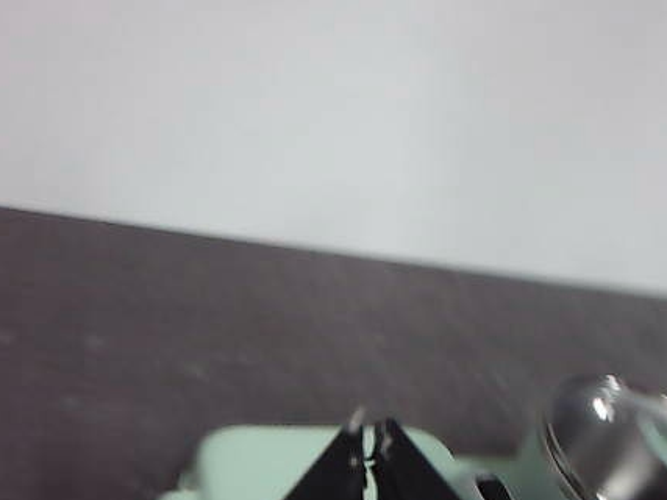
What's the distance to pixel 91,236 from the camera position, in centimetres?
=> 69.6 cm.
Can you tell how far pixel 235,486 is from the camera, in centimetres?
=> 37.6 cm.
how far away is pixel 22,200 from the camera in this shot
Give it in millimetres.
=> 705 mm.
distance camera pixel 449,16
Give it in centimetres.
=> 72.1 cm.
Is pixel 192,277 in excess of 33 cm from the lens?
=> Yes.
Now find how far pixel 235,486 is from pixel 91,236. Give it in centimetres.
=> 39.2 cm.
